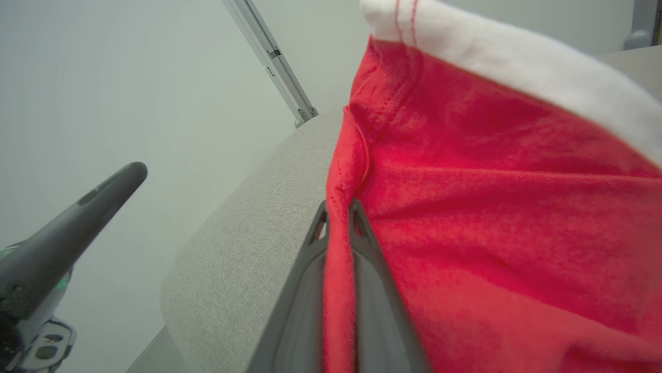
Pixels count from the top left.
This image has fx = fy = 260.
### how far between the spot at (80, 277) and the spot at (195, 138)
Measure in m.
approx 0.445 meters

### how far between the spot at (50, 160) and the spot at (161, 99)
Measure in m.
approx 0.283 meters

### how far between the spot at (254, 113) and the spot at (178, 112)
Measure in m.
approx 0.243 meters

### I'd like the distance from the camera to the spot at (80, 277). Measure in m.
Estimated at 0.583 meters.

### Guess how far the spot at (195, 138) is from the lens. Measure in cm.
The depth is 75.9 centimeters.

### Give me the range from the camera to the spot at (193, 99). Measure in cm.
74.5 centimeters, roughly.

